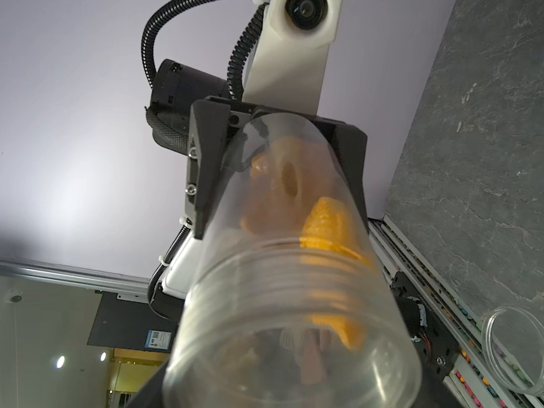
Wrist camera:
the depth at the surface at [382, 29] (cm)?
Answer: 63.1 centimetres
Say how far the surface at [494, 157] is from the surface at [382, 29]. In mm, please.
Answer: 353 millimetres
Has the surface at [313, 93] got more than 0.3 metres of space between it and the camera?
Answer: no
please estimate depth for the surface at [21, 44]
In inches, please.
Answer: 24.6 inches
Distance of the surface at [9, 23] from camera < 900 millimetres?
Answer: yes
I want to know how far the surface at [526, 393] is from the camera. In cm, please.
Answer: 34.4 centimetres
